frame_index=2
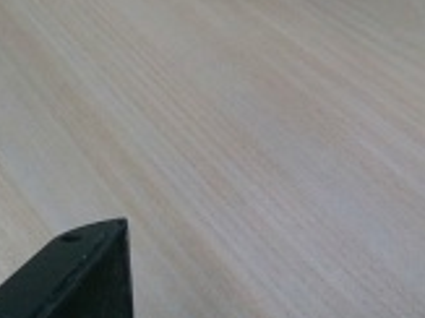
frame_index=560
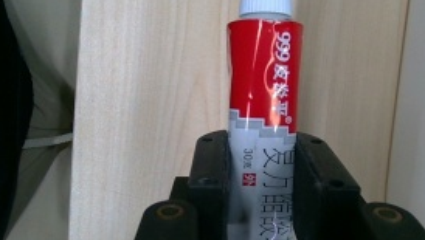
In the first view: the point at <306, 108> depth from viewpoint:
6.6 inches
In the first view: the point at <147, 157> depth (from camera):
6.4 inches
